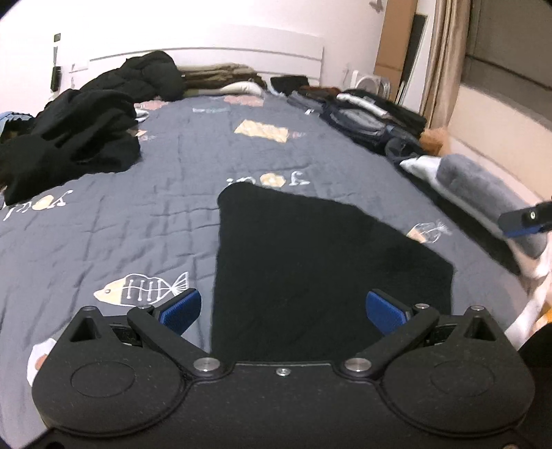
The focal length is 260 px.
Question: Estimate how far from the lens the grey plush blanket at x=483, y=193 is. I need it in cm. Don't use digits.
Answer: forty-five centimetres

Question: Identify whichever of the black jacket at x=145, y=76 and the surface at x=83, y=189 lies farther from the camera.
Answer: the black jacket at x=145, y=76

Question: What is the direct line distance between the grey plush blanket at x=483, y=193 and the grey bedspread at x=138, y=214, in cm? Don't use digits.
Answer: seventy-two centimetres

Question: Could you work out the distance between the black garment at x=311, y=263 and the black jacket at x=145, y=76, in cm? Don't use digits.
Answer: one hundred forty-five centimetres

